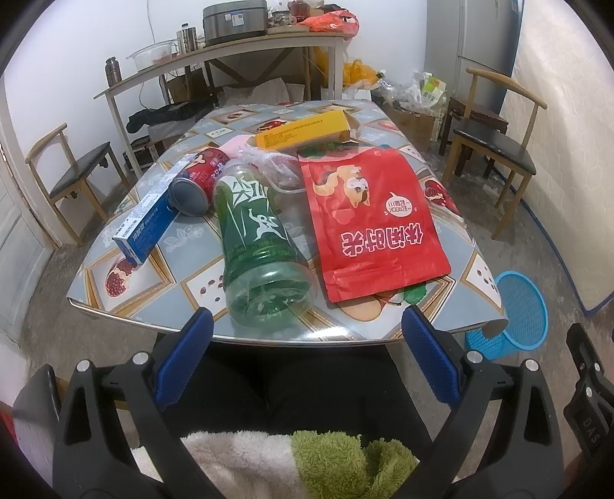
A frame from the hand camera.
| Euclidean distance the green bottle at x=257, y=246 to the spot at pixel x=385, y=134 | 436 mm. |
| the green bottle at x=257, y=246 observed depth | 168 mm. |
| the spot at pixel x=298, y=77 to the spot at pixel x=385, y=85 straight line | 669 mm. |
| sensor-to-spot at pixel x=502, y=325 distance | 189 mm. |
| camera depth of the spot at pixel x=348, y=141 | 294 mm. |
